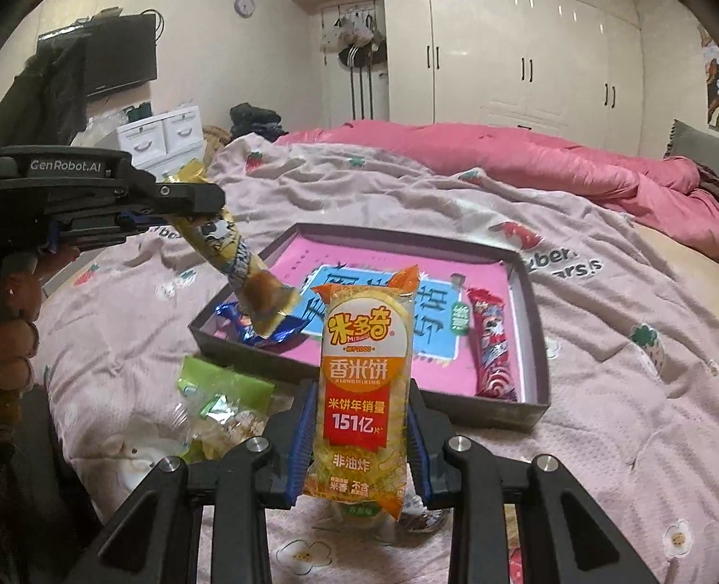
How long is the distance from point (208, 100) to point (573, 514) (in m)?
2.400

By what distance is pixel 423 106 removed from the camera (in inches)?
86.51

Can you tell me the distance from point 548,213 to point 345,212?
0.366m

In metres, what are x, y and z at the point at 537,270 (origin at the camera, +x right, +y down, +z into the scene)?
(0.222, -0.029, 0.324)

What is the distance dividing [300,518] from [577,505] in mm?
158

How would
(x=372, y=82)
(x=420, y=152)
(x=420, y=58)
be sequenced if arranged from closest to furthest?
1. (x=420, y=152)
2. (x=420, y=58)
3. (x=372, y=82)

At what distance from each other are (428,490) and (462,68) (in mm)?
2782

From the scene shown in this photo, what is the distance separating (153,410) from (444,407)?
23.6cm

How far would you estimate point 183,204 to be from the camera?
0.441 ft

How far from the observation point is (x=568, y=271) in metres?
0.313

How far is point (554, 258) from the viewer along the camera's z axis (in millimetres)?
335

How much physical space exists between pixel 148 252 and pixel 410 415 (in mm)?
483

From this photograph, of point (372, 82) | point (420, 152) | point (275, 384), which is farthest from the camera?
point (372, 82)

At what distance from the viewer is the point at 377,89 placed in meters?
2.703

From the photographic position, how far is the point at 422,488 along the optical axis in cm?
6.6

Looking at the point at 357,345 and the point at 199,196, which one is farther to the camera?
the point at 199,196

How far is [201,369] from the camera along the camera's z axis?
0.207 m

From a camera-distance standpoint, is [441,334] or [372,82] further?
[372,82]

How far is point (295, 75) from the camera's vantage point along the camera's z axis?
2404 mm

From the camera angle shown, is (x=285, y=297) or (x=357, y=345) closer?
(x=357, y=345)

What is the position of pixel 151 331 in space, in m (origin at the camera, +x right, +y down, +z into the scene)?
(-0.232, 0.040, 0.270)

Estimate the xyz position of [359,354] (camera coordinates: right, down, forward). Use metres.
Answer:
(0.000, 0.023, 0.107)

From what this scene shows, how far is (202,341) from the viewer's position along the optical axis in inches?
9.38
